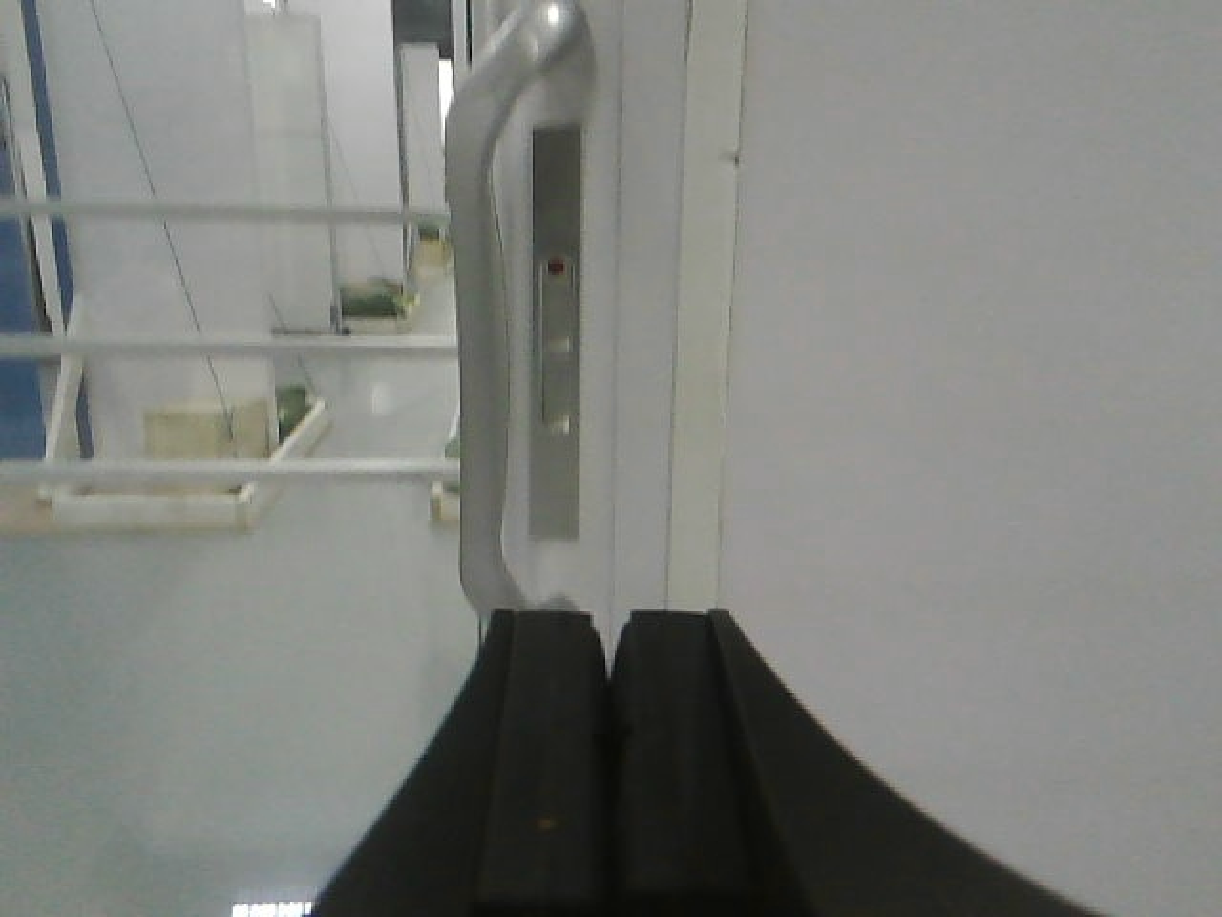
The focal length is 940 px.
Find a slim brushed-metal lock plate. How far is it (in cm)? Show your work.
Position in the image: (554, 144)
Edges: (554, 537), (557, 127)
Apparent span = sqrt((557 - 554)^2 + (537 - 127)^2) = 410 px
Physical span ≈ 21.4 cm
Depth = focal length * physical span / apparent span = 940 * 21.4 / 410 = 49.1 cm
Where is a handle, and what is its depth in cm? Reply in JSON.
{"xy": [545, 29], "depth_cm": 43.6}
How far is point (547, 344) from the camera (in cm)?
48.7
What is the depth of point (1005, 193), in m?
0.507
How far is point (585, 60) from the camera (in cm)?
46.1
